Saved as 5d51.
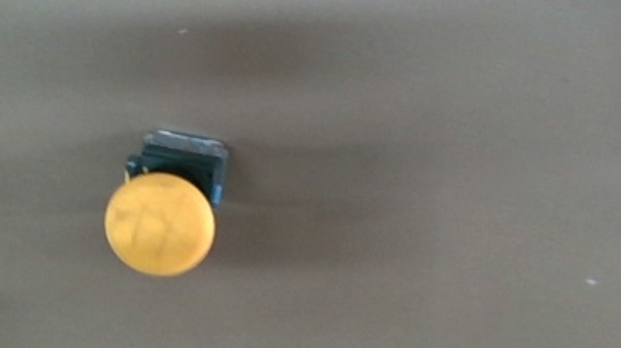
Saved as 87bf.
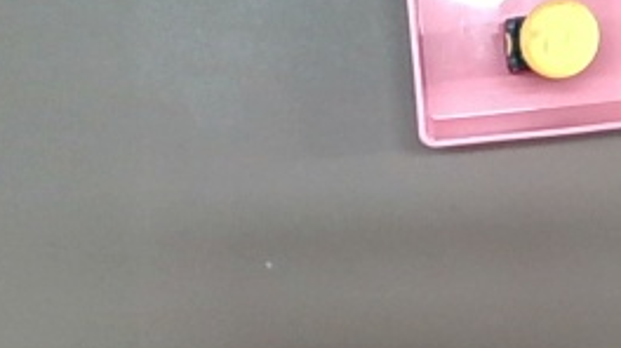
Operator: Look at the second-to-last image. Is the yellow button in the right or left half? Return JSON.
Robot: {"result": "left"}
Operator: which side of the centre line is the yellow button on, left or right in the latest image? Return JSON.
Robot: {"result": "right"}
